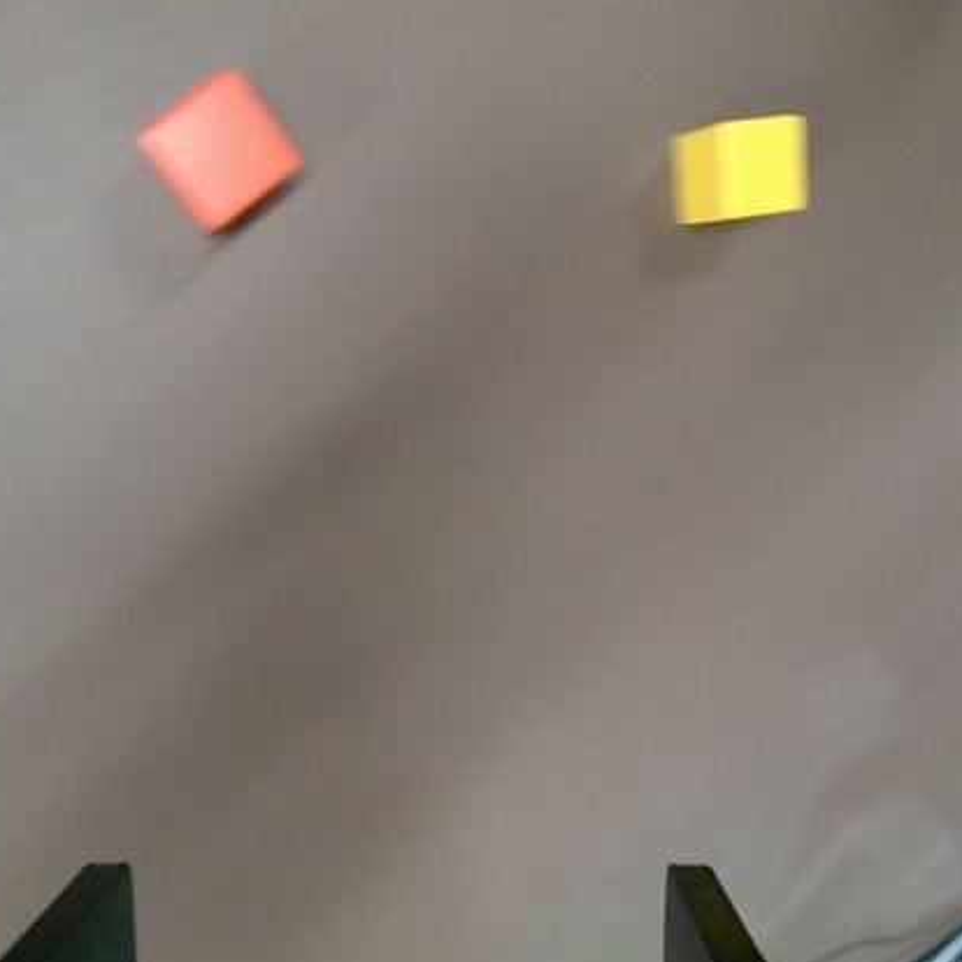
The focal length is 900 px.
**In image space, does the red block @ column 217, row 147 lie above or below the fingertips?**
In the picture, the red block @ column 217, row 147 is above the fingertips.

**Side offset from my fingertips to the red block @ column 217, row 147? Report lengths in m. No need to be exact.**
0.10 m left.

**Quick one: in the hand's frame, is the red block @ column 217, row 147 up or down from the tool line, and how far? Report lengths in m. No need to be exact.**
Shift 0.22 m up.

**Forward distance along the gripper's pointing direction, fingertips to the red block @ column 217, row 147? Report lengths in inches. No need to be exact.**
The red block @ column 217, row 147 is 10 in ahead.

